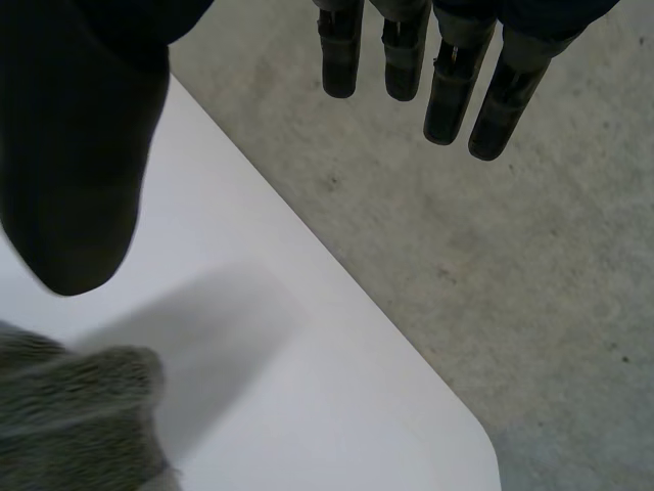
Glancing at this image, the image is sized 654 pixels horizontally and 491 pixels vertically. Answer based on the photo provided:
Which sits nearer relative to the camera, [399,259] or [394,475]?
[394,475]

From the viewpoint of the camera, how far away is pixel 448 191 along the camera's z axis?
0.539 meters

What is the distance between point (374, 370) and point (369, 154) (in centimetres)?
28.6

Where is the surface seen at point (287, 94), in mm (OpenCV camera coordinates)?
(-51, -212, 578)

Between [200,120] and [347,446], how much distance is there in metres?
0.471

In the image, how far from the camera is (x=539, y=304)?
53.4 cm

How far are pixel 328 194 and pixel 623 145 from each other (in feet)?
1.211

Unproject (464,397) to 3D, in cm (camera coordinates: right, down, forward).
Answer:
(20.9, 23.0, 59.5)

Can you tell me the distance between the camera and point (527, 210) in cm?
51.4

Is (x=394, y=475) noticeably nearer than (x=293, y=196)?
Yes

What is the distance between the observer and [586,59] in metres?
0.461

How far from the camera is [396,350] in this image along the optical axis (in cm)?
54.7

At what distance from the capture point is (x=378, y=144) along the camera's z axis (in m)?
0.554

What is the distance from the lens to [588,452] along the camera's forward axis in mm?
558

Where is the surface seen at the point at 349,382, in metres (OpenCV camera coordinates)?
(0.027, 0.143, 0.411)

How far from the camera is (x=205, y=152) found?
529mm

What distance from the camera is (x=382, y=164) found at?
55.8cm

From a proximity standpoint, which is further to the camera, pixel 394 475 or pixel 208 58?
pixel 208 58

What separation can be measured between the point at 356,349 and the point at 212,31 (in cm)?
49.6

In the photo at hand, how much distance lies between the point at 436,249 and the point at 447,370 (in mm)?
186

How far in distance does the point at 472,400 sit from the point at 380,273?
23.2 cm
